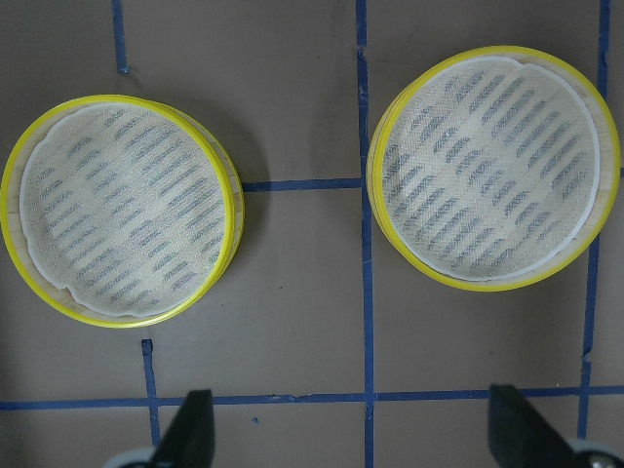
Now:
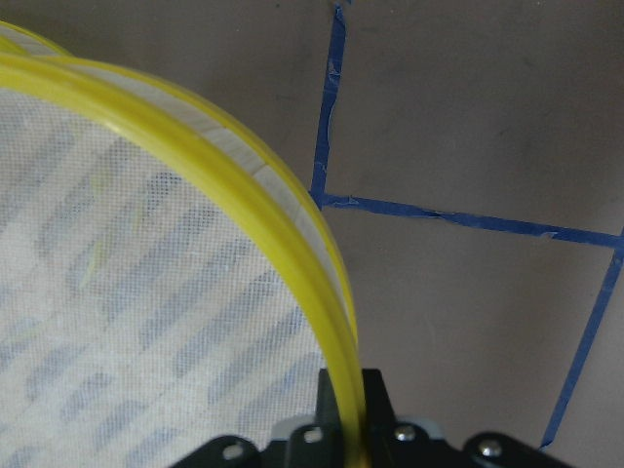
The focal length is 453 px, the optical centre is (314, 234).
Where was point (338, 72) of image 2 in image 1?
[366, 92]
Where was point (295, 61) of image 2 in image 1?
[336, 90]
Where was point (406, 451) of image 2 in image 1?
on the gripper
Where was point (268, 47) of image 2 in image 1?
[317, 84]
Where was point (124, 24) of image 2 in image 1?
[220, 88]
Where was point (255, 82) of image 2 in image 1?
[311, 109]
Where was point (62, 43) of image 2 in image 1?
[180, 107]
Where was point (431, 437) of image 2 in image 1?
on the gripper
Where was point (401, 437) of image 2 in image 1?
on the gripper
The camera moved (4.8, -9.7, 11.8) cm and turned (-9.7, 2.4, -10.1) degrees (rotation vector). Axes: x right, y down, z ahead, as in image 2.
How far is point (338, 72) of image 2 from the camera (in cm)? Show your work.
In image 1: (366, 92)
Lens distortion: small
Without the rotation = (366, 92) rotated by (9.7, -2.4, 10.1) degrees = (382, 14)
Parallax in y = 14 - 72 = -58 px
Pixels from centre = 14 - 234 = -220 px
Depth = (focal length * move down - pixels from centre * move ahead) / parallax = (453 * (-9.7) - (-220) * 11.8) / (-58) = (-4394.1 - (-2596)) / (-58) = -1798.1 / (-58) = 31.0 cm
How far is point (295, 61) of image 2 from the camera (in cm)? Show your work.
In image 1: (336, 90)
Lens distortion: small
Without the rotation = (336, 90) rotated by (9.7, -2.4, 10.1) degrees = (352, 6)
Parallax in x = 352 - 295 = 57 px
Pixels from centre = 352 - 314 = 38 px
Depth = (focal length * move right - pixels from centre * move ahead) / parallax = (453 * 4.8 - 38 * 11.8) / 57 = (2174.4 - 448.4) / 57 = 1726 / 57 = 30.3 cm
